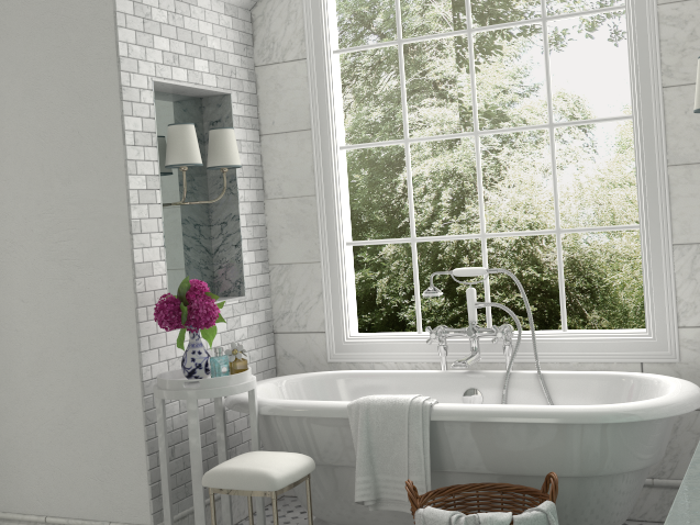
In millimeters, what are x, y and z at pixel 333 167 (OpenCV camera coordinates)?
(-90, -515, 5255)

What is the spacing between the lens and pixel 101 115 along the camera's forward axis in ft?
14.4

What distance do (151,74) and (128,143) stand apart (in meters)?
0.40

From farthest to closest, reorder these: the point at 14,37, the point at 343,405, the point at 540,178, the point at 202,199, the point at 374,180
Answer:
the point at 374,180 → the point at 540,178 → the point at 202,199 → the point at 14,37 → the point at 343,405

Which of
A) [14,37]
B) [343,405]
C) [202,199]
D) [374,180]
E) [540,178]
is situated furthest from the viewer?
[374,180]

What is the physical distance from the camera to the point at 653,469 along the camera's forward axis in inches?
183

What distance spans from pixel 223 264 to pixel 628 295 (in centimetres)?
557

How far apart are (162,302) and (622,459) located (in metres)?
2.01

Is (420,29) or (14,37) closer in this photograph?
(14,37)

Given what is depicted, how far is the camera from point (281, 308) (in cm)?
545

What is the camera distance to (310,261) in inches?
211

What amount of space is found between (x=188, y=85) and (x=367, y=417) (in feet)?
6.34

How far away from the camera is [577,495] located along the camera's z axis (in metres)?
3.87

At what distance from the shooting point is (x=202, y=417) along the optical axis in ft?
15.8

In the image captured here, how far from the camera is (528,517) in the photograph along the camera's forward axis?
3326 mm

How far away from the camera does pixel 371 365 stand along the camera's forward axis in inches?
206

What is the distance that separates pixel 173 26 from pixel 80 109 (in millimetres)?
644

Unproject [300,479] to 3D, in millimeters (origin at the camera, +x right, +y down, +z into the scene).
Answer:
(-198, 865, 3904)

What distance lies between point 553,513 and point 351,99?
25.8 feet

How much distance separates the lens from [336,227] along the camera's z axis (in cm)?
527

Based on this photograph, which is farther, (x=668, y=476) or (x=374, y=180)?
(x=374, y=180)

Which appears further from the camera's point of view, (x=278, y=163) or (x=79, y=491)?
(x=278, y=163)

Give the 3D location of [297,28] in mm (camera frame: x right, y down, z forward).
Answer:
(-289, -1284, 5292)
